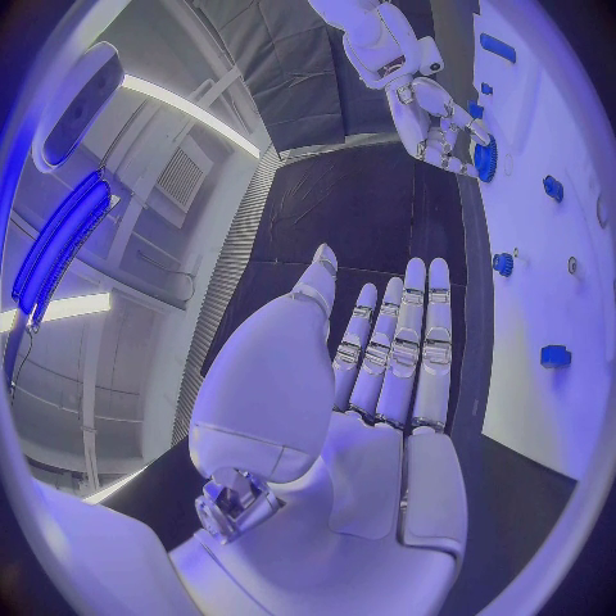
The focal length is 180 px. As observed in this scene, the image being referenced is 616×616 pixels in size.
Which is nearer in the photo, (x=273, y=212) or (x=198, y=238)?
(x=273, y=212)

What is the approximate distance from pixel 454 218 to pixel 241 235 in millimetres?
1493

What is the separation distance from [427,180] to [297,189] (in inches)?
33.97

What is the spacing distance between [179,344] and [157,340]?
340 millimetres

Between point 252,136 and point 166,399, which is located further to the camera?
point 252,136

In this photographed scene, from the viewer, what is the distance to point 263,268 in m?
1.122

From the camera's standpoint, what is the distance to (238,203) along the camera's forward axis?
161.9 centimetres

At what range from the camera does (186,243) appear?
1.704 meters

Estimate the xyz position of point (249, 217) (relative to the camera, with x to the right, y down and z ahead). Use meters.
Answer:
(-0.538, -0.651, 1.400)

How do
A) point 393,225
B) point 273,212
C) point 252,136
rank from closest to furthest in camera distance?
point 393,225 < point 273,212 < point 252,136

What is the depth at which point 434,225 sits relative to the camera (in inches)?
25.91

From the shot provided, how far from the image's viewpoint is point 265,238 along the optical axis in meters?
1.201

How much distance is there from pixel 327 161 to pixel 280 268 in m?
0.727

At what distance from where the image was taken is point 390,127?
897mm

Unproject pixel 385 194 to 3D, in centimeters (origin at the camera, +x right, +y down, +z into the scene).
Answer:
(40.2, -49.9, 81.6)

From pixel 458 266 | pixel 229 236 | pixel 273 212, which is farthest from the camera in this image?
pixel 229 236

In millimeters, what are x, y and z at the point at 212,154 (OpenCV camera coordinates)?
(-1285, -1624, 1729)

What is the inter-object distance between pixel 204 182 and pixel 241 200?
75.6cm

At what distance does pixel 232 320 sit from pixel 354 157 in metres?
1.199

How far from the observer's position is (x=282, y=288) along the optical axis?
39.44 inches

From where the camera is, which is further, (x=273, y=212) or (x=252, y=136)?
(x=252, y=136)

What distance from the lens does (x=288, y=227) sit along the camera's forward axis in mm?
1105

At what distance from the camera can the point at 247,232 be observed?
4.432 ft
